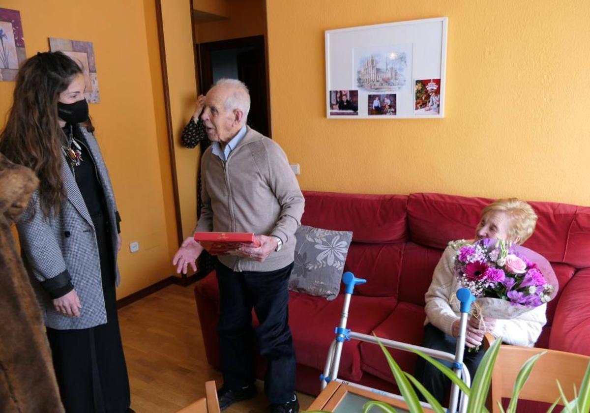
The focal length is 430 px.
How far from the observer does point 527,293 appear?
1314mm

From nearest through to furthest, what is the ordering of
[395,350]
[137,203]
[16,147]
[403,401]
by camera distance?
[403,401], [16,147], [395,350], [137,203]

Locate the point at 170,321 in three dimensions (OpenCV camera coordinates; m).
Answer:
(-0.91, 0.84, 3.15)

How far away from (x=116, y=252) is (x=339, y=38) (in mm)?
1799

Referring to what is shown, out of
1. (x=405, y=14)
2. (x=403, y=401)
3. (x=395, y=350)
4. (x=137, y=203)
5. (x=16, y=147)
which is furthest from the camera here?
(x=137, y=203)

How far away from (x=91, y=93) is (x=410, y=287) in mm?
2502

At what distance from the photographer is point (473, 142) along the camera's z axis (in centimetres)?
244

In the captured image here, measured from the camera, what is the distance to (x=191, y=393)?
2330 millimetres

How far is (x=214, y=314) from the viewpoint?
243 centimetres

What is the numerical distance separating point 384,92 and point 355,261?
1023mm

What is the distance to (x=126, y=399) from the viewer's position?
2041 mm

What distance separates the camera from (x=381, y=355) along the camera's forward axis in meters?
1.90

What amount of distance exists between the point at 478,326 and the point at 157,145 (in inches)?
115

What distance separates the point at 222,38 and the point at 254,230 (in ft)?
9.97

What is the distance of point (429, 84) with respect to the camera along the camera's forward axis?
2.47 metres

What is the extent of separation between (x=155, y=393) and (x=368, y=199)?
5.31ft

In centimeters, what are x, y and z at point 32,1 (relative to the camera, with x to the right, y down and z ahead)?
(-164, -128, 269)

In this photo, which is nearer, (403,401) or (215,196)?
(403,401)

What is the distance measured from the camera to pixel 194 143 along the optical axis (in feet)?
11.7

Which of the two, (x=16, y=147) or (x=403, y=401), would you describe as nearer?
(x=403, y=401)

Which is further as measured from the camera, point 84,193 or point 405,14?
point 405,14

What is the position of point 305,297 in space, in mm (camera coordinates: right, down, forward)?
(56, 508, 2402)

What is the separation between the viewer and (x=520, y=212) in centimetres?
182
